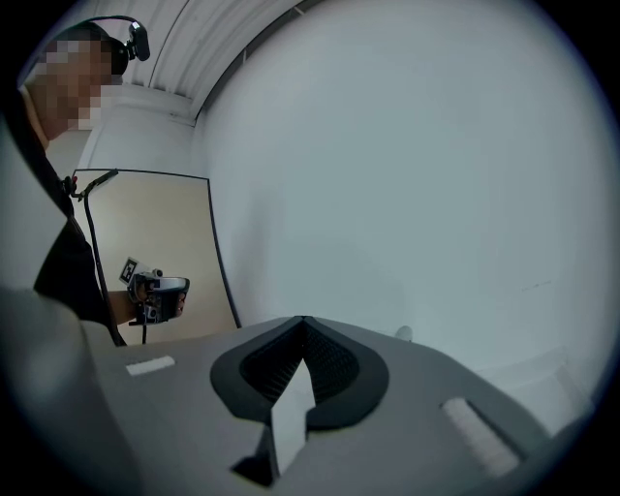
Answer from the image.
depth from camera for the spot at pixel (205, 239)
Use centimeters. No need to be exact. around 77 centimeters
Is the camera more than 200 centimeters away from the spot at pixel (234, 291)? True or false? false
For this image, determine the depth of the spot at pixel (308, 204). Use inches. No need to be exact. around 17 inches
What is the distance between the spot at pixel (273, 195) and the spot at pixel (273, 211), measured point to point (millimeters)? around 60 millimeters
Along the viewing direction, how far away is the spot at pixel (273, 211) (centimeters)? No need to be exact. around 51 centimeters
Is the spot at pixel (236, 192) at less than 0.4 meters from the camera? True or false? false
